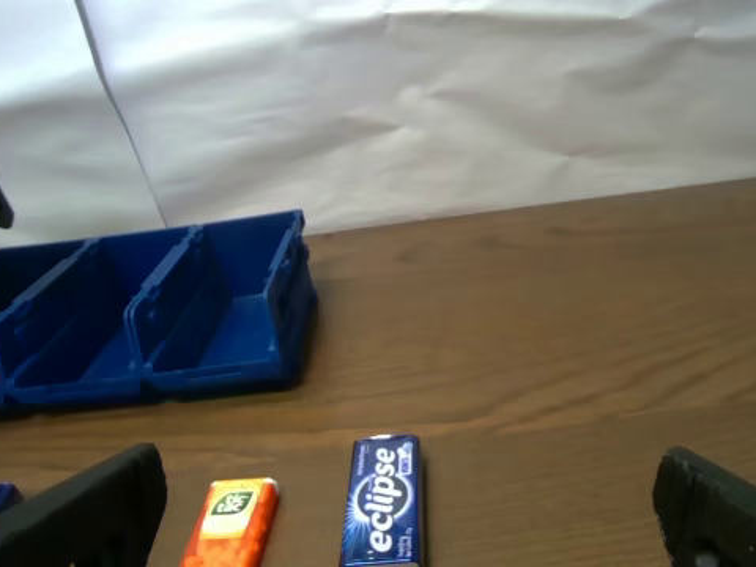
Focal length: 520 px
### How deep is the blue tray at pixel (125, 317) relative to the fingertips, in the gripper's pointing direction?
(A) 423 millimetres (B) 221 millimetres
(B)

### Where does the dark blue mint box at pixel (383, 518) sit, left or right, with respect to the gripper?
(A) right (B) left
(B)

### What distance is the orange box at pixel (226, 544) from the robot's fingertips?
(A) 99 millimetres (B) 215 millimetres (C) 468 millimetres (D) 45 millimetres
(B)

### Forward distance along the tool axis, fingertips to the dark blue mint box at pixel (383, 518)?
(A) 98 millimetres (B) 65 millimetres (C) 43 millimetres (D) 29 millimetres
(A)

### Sideways distance, fingertips to the blue tray at pixel (125, 317)?
(A) 201 millimetres right (B) 201 millimetres left
(B)

### In the image seen by the wrist camera, must the arm shift upward or downward to aim at the dark blue mint box at pixel (383, 518)?
(A) down (B) up
(A)

